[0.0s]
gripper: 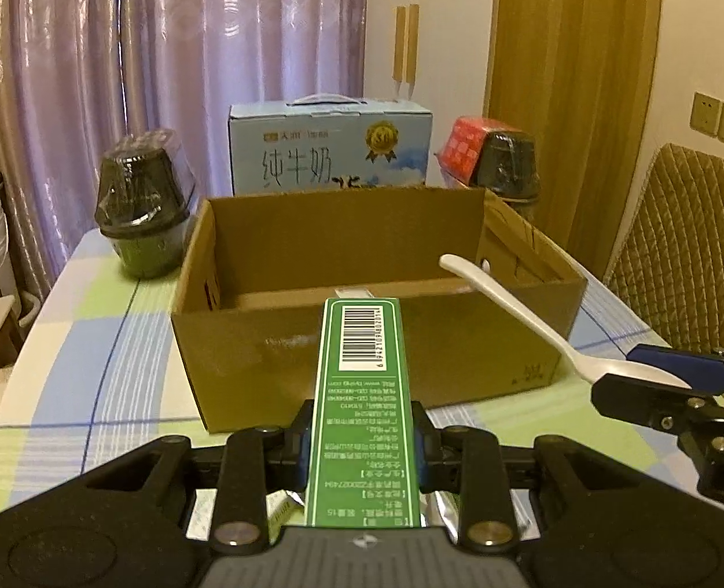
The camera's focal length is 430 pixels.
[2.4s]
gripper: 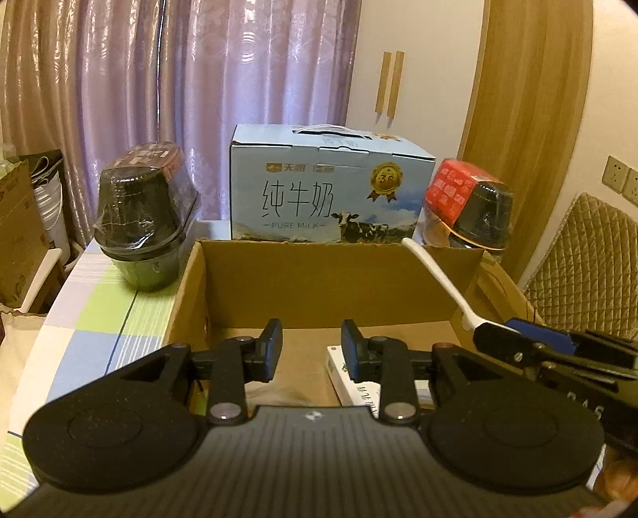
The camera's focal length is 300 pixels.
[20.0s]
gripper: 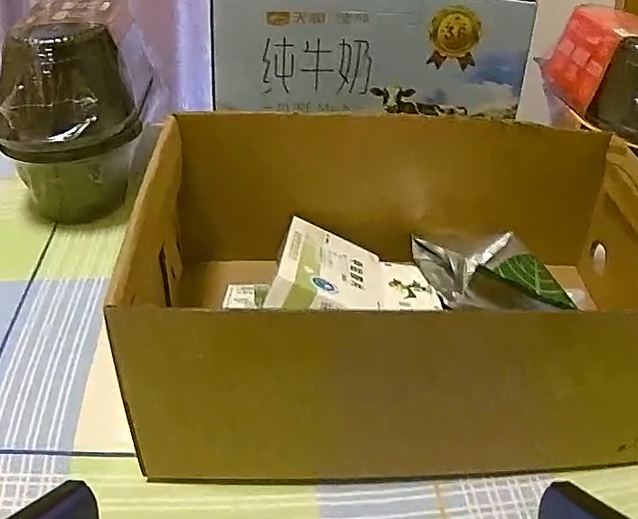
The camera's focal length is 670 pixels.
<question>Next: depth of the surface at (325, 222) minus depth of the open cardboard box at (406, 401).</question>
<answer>7.3 inches</answer>
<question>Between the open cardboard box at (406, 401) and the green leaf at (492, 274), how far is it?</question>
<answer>3.7 inches</answer>
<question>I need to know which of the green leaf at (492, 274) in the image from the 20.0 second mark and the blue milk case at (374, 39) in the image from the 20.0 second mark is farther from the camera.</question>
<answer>the blue milk case</answer>
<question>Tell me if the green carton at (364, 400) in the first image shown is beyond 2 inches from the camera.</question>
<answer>yes</answer>
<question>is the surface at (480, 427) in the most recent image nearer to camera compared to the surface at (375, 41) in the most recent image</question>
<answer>yes</answer>
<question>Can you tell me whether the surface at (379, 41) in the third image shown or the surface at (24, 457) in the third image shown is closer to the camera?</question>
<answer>the surface at (24, 457) in the third image shown</answer>
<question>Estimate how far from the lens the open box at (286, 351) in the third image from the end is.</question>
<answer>12.4 inches</answer>
